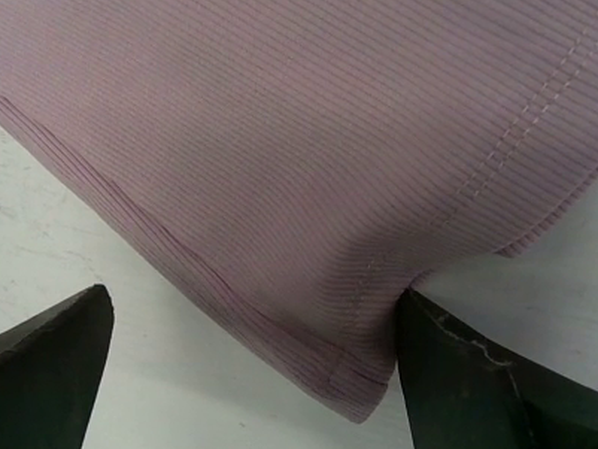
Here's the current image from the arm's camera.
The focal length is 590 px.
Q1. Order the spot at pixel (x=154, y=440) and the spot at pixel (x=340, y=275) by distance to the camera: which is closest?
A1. The spot at pixel (x=340, y=275).

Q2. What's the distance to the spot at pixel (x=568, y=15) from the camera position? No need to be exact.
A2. About 11 cm.

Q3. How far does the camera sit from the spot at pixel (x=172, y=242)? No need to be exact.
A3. About 16 cm.

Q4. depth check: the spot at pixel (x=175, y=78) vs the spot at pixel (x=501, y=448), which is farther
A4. The spot at pixel (x=175, y=78).

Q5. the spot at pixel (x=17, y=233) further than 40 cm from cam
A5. No.

